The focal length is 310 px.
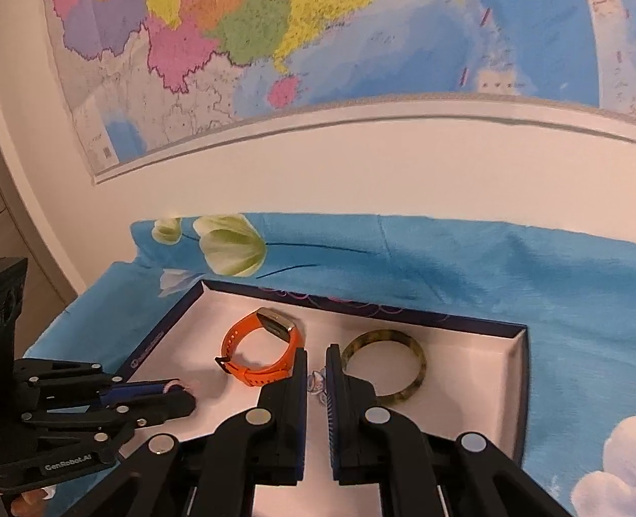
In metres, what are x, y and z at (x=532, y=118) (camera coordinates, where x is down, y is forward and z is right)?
(-0.112, 0.182, 0.166)

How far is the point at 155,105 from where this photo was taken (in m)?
0.335

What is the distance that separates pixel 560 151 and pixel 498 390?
0.624 feet

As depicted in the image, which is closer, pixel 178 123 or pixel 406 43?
pixel 406 43

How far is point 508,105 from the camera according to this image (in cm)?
18.6

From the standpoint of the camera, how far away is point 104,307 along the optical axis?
14.52 inches

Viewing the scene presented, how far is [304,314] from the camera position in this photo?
0.837 feet

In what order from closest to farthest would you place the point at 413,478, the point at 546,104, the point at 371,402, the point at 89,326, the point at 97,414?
the point at 413,478
the point at 371,402
the point at 97,414
the point at 546,104
the point at 89,326

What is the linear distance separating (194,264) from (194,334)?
0.188 m

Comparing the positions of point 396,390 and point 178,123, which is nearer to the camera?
point 396,390

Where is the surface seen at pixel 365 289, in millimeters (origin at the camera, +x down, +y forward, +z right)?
(31, 306, 47)

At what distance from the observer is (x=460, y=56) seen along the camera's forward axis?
0.593 feet

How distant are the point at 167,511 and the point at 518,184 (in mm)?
291

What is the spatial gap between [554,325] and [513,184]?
120 mm

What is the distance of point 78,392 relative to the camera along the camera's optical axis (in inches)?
5.71

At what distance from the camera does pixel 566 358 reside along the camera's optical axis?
163mm

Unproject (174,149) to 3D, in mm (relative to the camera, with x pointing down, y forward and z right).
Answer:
(-150, 370, -192)

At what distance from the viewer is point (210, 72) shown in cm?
27.7

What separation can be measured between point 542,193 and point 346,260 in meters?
0.200

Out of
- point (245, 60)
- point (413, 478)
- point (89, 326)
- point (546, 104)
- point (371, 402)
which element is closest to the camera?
point (413, 478)

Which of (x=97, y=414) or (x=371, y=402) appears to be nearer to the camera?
(x=371, y=402)

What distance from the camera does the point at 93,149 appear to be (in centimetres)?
46.0
